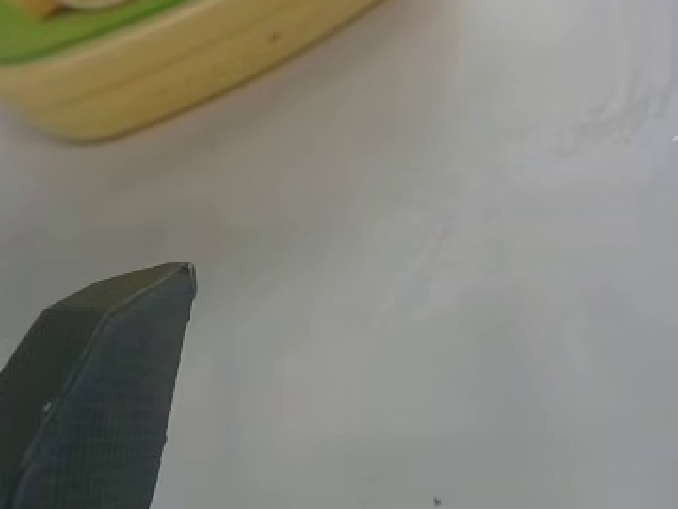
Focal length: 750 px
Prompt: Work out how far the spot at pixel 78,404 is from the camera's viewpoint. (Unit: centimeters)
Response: Looks like 6.6 cm.

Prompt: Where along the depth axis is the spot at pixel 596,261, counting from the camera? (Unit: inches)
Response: About 7.1 in.

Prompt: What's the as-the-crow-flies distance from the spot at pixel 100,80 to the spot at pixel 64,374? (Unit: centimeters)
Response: I'd say 13.5 cm.

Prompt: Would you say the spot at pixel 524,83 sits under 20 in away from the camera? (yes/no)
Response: yes

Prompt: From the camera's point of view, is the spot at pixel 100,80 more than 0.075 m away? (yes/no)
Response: yes

